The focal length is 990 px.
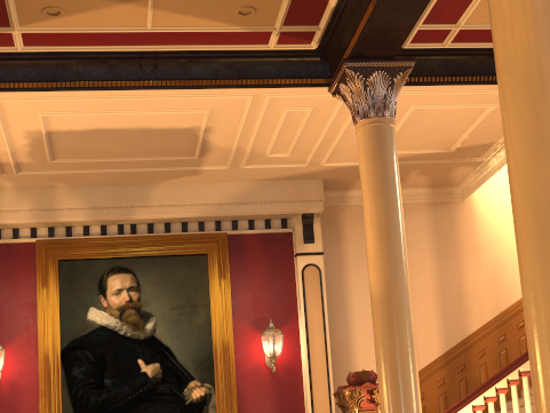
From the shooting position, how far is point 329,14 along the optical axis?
28.5 ft

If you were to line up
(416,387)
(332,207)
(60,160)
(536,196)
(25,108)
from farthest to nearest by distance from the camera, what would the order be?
1. (332,207)
2. (60,160)
3. (25,108)
4. (416,387)
5. (536,196)

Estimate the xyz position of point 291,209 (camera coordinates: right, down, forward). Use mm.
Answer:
(231, 59, 13412)

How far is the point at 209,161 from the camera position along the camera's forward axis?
12.5 m

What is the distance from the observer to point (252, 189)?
43.9 feet

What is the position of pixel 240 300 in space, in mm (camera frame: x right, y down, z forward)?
(-429, 1270, 13331)

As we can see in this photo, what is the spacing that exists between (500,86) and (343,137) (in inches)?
249

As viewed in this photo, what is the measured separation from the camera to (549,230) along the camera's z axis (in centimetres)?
541

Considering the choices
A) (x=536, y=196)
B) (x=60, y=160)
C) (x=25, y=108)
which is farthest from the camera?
(x=60, y=160)

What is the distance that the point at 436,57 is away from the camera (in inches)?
380

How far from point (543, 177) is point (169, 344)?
8253 mm

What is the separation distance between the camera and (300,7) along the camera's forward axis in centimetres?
860

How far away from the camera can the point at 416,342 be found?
13.8m

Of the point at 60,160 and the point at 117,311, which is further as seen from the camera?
the point at 117,311

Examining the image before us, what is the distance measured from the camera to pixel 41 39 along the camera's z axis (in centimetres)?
877

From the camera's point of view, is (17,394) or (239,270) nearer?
(17,394)

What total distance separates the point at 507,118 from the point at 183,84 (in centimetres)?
419

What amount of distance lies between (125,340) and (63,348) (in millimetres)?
797

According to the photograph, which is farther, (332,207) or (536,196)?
(332,207)

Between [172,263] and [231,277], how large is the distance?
0.82 m

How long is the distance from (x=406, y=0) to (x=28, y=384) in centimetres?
732

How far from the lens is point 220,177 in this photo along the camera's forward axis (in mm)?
13195

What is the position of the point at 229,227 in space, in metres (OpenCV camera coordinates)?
(-0.61, 0.29, 13.64)
